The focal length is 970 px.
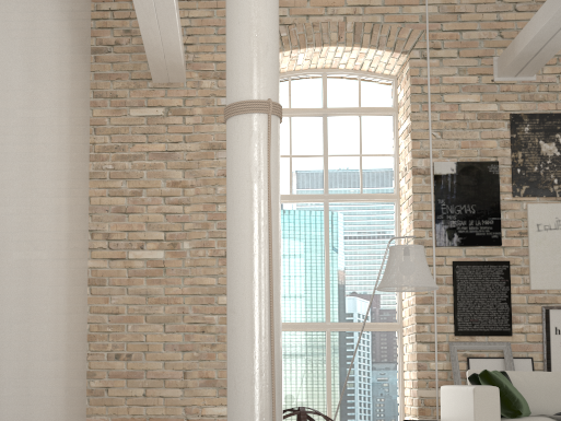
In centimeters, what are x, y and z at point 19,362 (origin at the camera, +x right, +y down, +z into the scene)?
(-161, 93, 583)

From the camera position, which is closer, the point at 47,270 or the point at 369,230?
the point at 47,270

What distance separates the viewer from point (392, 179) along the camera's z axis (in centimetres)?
989

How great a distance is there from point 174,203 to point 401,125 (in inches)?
94.3

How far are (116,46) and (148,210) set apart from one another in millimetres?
1611

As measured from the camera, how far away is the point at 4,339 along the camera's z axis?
5.46 m

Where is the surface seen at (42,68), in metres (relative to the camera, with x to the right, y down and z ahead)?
(-1.66, -0.99, 6.74)

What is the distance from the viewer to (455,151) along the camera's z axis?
30.3ft

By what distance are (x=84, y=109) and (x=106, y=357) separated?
89.1 inches

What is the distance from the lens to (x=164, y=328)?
8824 millimetres

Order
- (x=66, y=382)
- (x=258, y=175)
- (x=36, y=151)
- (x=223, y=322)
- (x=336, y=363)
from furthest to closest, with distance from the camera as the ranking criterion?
(x=336, y=363) > (x=223, y=322) > (x=66, y=382) > (x=36, y=151) > (x=258, y=175)

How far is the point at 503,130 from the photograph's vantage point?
9.31 meters

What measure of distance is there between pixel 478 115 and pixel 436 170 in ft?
2.13

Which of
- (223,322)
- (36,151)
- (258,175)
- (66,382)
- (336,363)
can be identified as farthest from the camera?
(336,363)

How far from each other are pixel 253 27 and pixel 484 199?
525 centimetres

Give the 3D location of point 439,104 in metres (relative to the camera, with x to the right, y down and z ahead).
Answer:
(1.44, -0.97, 9.32)

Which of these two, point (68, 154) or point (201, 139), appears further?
point (201, 139)

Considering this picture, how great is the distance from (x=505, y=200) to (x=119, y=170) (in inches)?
140

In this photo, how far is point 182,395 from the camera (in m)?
8.73

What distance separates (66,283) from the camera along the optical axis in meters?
7.64

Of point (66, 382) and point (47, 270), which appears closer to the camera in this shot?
point (47, 270)

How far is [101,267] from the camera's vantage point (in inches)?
350

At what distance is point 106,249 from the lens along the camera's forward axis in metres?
8.93
